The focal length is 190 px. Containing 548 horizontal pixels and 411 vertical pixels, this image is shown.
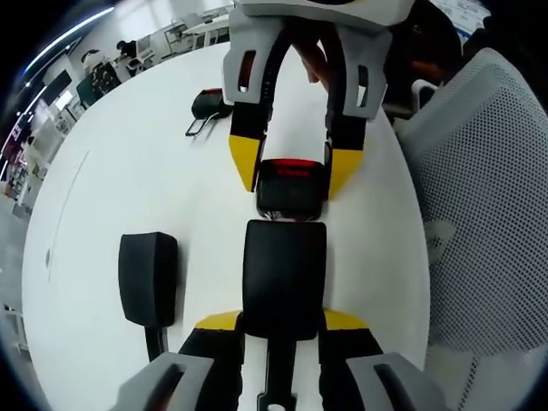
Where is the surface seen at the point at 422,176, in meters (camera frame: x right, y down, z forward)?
(0.162, -0.035, 0.165)

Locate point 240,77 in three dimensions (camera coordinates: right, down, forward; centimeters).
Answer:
(-2.1, -7.8, 9.7)

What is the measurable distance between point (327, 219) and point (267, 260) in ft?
0.217

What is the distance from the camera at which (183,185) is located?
17.4 cm

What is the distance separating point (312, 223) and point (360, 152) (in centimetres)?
5.7

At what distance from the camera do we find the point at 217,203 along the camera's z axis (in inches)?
6.34

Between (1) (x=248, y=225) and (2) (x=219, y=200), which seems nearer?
(1) (x=248, y=225)

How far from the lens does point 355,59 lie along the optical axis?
8.1cm

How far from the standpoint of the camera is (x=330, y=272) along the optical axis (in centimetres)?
12.8

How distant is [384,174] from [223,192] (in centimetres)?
14.9

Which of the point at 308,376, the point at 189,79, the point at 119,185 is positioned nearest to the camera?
the point at 308,376

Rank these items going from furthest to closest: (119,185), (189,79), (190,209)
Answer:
(189,79), (119,185), (190,209)

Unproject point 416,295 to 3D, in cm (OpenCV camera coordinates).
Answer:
(11.5, 7.0, 11.0)

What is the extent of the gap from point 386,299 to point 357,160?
0.105 meters

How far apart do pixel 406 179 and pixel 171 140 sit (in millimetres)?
270

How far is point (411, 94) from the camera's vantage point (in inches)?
18.25

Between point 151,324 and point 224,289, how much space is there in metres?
0.066

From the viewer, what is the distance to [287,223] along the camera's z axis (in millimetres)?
110

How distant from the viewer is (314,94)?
0.724ft

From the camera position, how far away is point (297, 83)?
238 millimetres

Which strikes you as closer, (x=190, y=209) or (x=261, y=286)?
(x=261, y=286)

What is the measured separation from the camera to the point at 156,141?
0.697 ft
